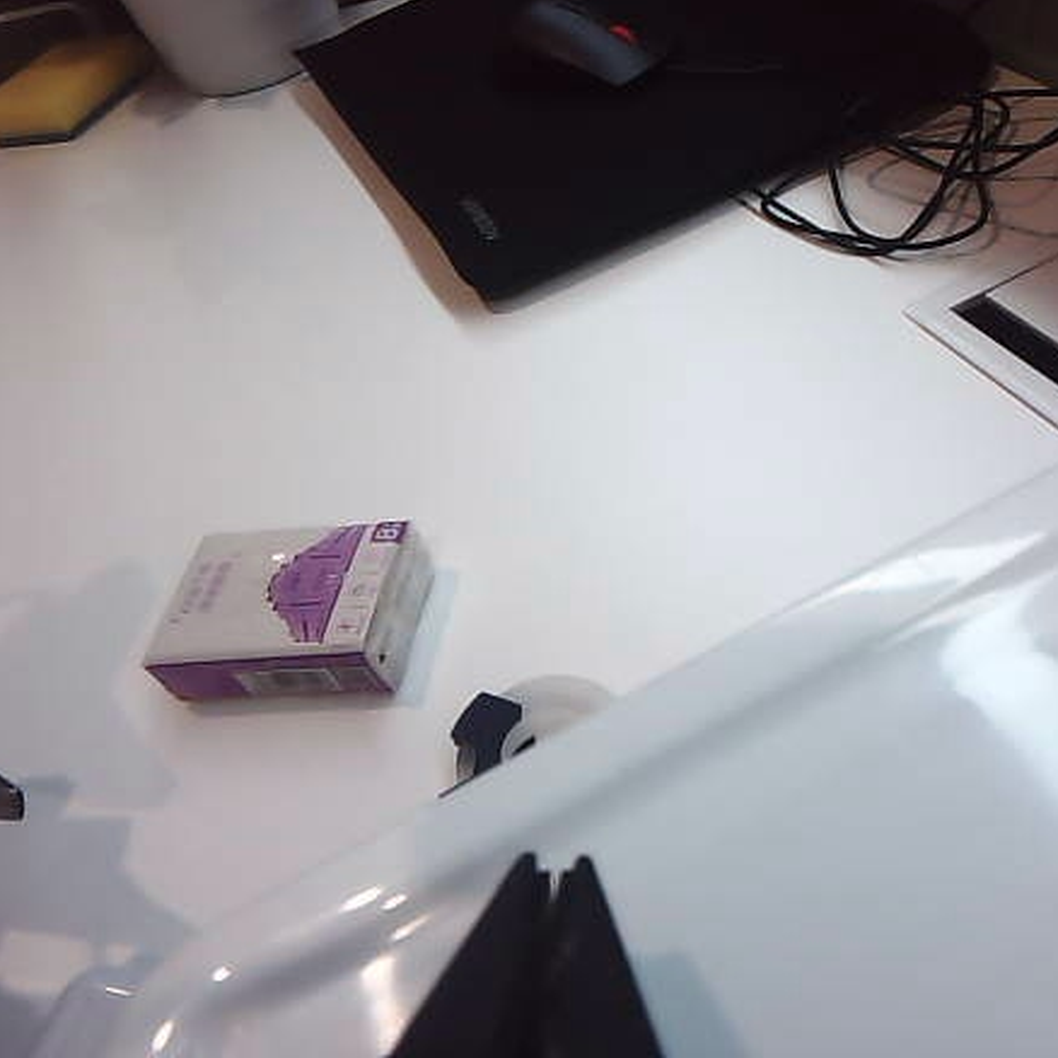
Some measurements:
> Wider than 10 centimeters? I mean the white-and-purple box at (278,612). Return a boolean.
false
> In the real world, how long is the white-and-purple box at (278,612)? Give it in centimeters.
8.0 centimeters
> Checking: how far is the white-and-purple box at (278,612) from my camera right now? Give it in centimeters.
34.5 centimeters
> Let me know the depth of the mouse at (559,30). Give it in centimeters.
58.7 centimeters
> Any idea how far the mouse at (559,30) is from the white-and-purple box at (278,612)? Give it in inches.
14.8 inches
